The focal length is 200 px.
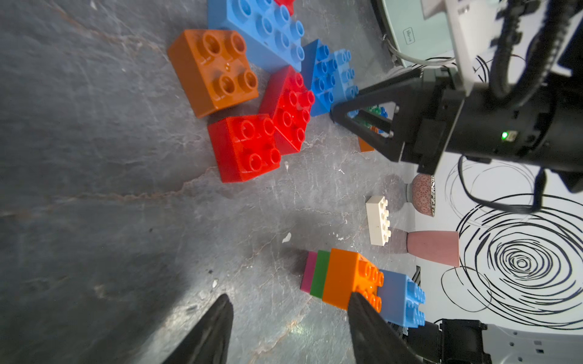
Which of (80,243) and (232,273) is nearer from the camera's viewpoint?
(80,243)

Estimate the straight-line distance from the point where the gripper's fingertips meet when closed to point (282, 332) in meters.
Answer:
0.08

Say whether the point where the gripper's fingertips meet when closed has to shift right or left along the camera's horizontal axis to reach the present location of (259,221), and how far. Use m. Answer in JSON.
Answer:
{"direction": "left", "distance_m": 0.020}

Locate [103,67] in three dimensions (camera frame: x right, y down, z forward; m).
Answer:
(-0.073, -0.043, 0.079)

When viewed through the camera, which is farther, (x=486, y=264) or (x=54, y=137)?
(x=486, y=264)

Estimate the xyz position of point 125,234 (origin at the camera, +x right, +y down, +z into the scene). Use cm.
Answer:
(-6.7, 1.9, 8.3)

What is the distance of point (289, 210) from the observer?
0.17m

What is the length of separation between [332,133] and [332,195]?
0.211 ft

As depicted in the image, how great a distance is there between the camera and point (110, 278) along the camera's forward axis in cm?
7.9

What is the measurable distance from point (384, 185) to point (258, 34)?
0.34 metres

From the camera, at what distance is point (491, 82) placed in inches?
5.93

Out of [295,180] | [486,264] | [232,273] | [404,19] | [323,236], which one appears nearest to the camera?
[232,273]

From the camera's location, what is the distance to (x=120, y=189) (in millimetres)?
82

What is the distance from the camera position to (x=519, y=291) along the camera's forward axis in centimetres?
53.9

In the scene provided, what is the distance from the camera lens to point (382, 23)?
37.5 centimetres

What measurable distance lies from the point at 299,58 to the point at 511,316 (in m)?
0.83

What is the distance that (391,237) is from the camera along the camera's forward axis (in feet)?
1.36

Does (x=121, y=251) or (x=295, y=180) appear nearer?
(x=121, y=251)

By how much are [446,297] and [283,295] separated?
0.73 meters

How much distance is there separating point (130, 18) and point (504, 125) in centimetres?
24.1

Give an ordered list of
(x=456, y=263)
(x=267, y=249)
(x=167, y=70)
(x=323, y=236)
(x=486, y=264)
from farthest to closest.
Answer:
1. (x=486, y=264)
2. (x=456, y=263)
3. (x=323, y=236)
4. (x=267, y=249)
5. (x=167, y=70)

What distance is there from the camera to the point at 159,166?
9.4cm

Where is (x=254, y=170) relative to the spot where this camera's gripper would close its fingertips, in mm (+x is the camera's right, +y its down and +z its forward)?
(-18, -57, 12)

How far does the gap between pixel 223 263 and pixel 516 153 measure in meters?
0.23

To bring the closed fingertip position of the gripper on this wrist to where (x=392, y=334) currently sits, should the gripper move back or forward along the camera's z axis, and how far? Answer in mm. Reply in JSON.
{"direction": "back", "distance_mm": 28}

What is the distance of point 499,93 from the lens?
150 millimetres

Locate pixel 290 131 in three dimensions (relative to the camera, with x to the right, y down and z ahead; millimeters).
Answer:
(1, -34, 139)
